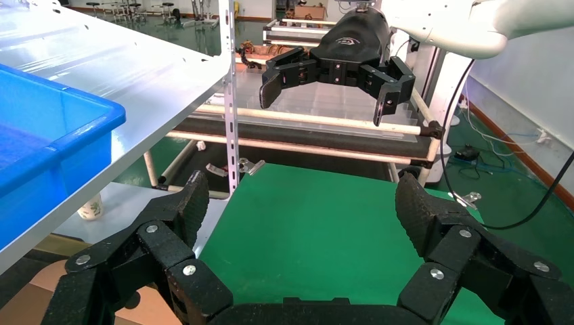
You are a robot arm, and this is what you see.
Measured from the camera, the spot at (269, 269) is 0.53 m away.
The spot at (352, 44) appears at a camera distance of 0.31 m.
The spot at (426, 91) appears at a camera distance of 1.86 m.
